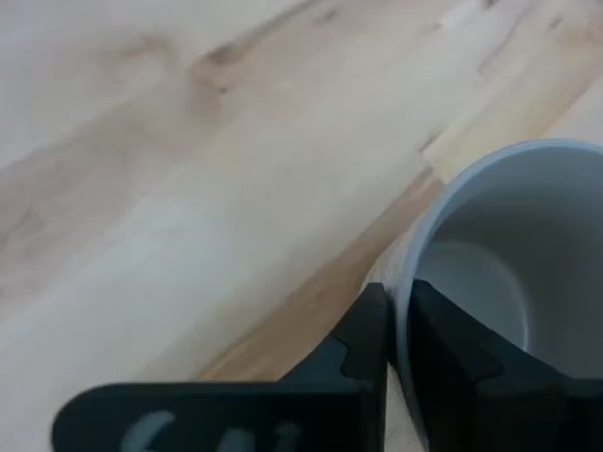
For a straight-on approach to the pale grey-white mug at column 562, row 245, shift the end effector 6.4cm right and 0.0cm up.
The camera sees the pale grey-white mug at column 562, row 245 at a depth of 14.7cm.
